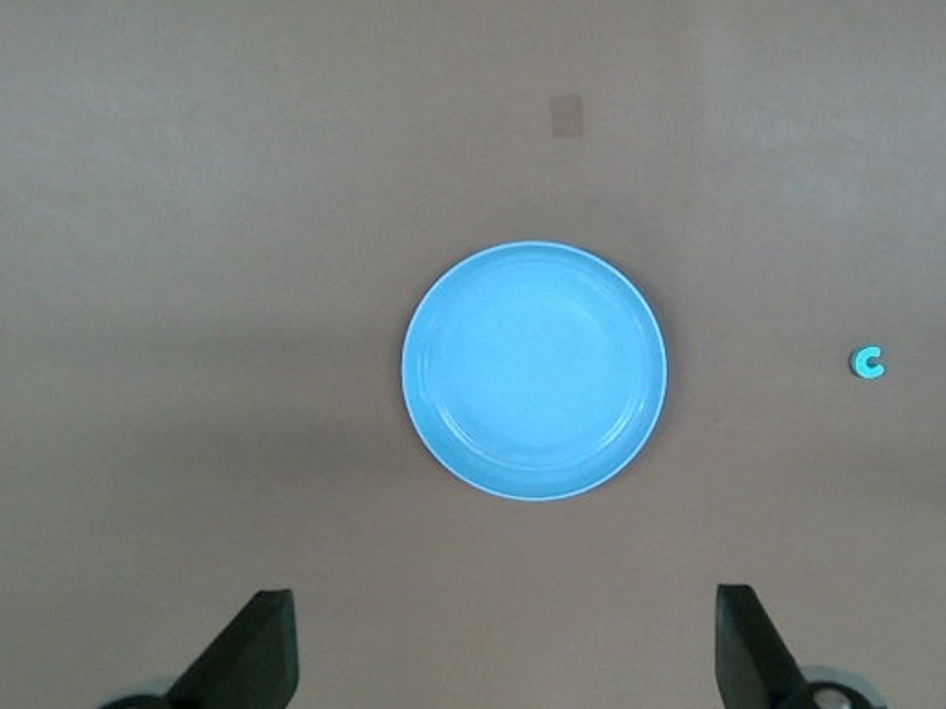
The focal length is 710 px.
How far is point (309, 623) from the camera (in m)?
0.59
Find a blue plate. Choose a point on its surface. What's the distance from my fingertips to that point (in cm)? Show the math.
Where the fingertips would meet: at (510, 604), depth ≈ 16.4 cm
Blue plate: at (535, 362), depth ≈ 55.3 cm
Ahead = object depth - fingertip depth = 55.3 - 16.4 = 38.9 cm
Right of the fingertips ≈ -0.5 cm
Down from the fingertips ≈ -4.1 cm
Straight-line distance = √(ahead² + right² + down²) = √(38.9² + (-0.5)² + (-4.1)²) = 39.1 cm
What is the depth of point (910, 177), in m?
0.53
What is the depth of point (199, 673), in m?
0.12
